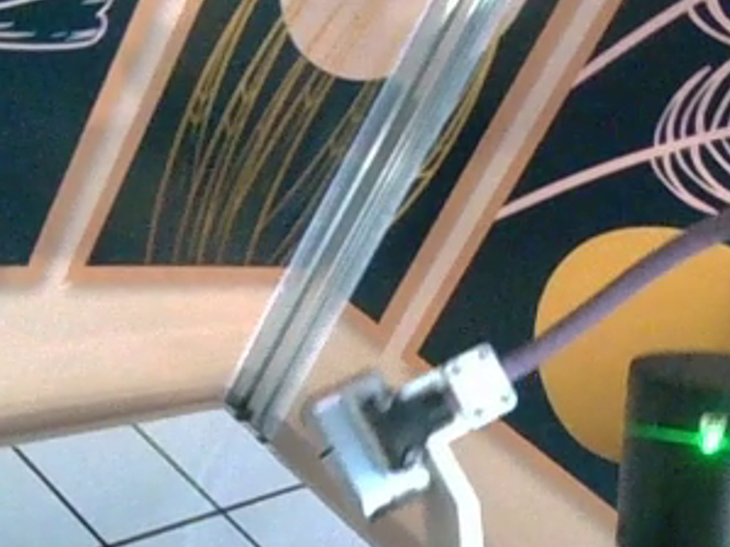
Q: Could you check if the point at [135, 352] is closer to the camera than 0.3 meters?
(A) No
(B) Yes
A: (A) No
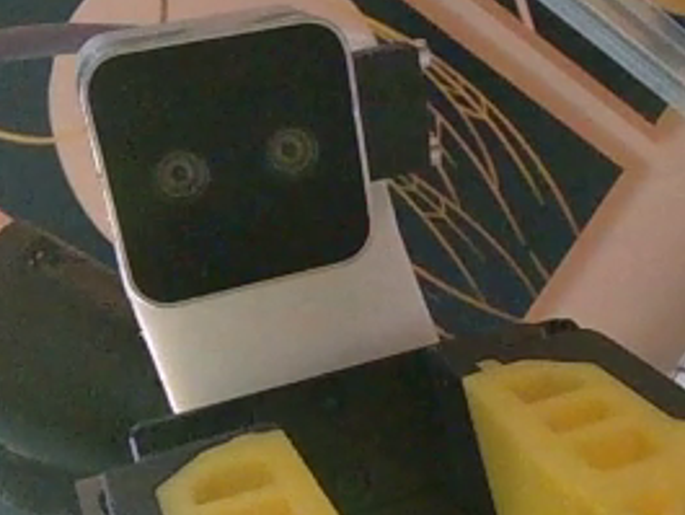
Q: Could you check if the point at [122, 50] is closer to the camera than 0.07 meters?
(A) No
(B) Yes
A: (A) No
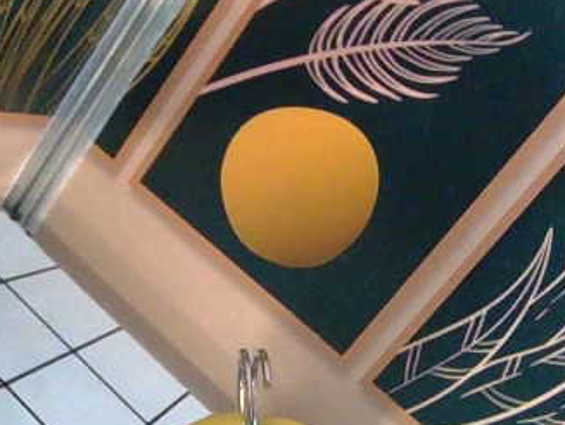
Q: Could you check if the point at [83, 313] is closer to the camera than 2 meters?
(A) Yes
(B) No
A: (A) Yes
